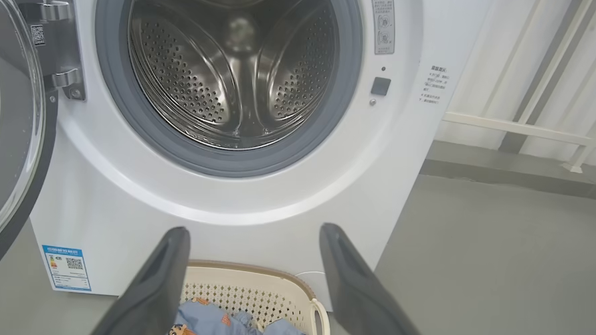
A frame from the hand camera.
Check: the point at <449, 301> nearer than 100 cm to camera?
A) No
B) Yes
B) Yes
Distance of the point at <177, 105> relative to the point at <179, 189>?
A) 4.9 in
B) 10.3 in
A) 4.9 in
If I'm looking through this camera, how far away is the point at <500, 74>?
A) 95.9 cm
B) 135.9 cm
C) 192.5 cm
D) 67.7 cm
B) 135.9 cm
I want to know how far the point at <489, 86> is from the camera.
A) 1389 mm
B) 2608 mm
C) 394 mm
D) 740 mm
A) 1389 mm
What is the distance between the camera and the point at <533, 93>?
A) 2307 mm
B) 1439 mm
B) 1439 mm
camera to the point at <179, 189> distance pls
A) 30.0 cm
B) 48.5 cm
B) 48.5 cm
